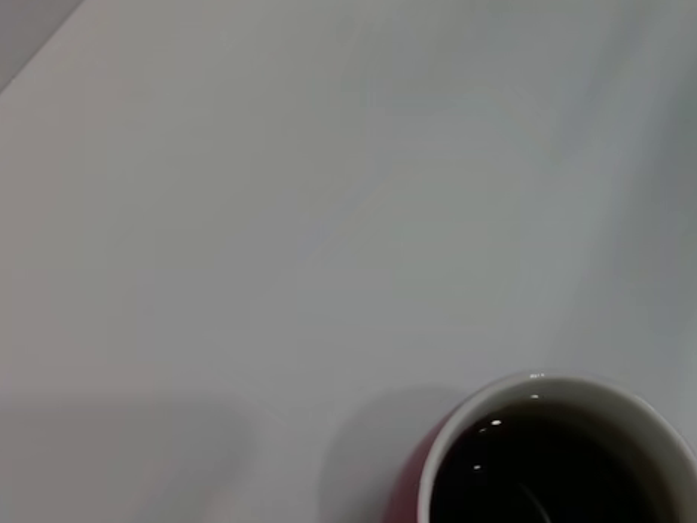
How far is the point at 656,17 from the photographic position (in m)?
0.42

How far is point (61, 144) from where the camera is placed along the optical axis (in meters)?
0.39

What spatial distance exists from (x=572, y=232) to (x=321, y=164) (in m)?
0.11

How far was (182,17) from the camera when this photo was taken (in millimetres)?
418

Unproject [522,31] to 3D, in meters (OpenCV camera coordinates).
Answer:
(0.081, -0.107, 0.417)

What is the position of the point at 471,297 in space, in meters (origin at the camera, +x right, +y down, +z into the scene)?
(0.049, 0.014, 0.357)

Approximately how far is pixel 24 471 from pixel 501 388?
17.8cm

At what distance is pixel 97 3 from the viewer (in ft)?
1.38

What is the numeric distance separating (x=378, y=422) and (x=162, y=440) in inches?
3.07

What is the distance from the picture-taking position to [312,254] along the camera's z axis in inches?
14.36

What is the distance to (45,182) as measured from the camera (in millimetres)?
378

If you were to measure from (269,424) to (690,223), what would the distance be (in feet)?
0.62

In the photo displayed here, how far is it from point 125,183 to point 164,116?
3.6 cm

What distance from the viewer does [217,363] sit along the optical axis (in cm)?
34.4

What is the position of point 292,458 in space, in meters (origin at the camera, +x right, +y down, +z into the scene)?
(-0.020, 0.071, 0.328)

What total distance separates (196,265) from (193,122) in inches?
2.70

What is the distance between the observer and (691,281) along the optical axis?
36.1 centimetres

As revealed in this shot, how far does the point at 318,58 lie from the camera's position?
0.41 m
